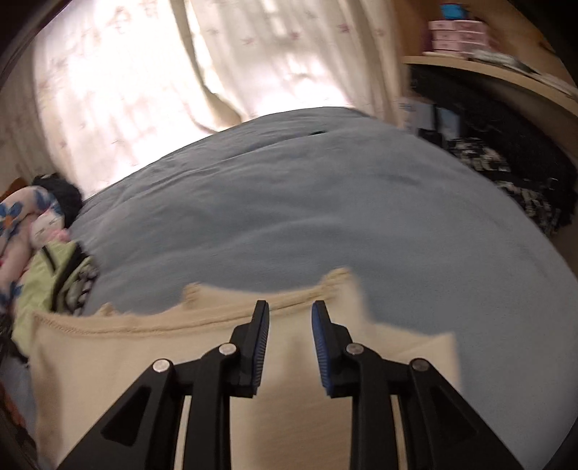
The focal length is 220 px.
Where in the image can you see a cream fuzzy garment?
(151,358)

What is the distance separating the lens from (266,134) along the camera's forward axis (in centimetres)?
61.8

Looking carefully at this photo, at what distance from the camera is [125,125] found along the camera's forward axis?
696mm

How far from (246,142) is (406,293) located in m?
0.615

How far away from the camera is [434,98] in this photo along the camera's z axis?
52.8 centimetres

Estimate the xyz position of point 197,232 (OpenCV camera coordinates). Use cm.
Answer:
(-15.4, -2.8, 34.6)

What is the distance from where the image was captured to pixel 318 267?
246mm

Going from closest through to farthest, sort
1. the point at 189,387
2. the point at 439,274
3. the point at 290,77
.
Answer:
the point at 189,387
the point at 439,274
the point at 290,77

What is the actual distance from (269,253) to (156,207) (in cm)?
34.2

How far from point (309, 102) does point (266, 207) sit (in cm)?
81.3

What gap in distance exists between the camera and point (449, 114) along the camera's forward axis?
53.2 cm

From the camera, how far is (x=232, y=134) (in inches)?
28.67

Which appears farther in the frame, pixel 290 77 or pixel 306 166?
pixel 290 77

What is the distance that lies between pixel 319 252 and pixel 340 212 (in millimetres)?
79

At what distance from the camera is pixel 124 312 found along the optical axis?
25.1 centimetres

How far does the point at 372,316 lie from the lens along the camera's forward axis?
0.190m

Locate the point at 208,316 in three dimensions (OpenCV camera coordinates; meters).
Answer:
(-0.075, 0.062, 0.187)

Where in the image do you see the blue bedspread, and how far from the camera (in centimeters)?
(307, 217), 30.9 centimeters

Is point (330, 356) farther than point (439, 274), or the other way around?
point (439, 274)
